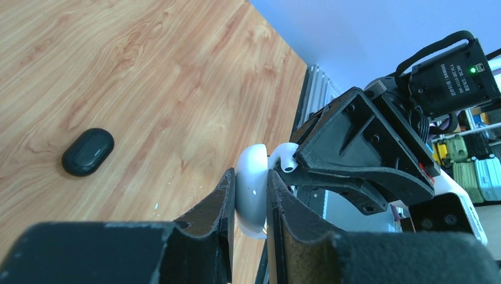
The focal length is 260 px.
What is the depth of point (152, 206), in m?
0.358
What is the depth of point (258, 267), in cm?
44.8
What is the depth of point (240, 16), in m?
0.636
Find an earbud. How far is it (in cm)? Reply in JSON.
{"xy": [254, 163], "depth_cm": 13.8}
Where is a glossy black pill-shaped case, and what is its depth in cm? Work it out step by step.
Pixel: (91, 148)
Opposite edges: (69, 173), (107, 132)
Apparent span = sqrt((107 - 69)**2 + (173 - 132)**2) = 56 px
Real span ~ 6.4 cm
Depth = focal length * real span / apparent span = 260 * 6.4 / 56 = 29.7 cm
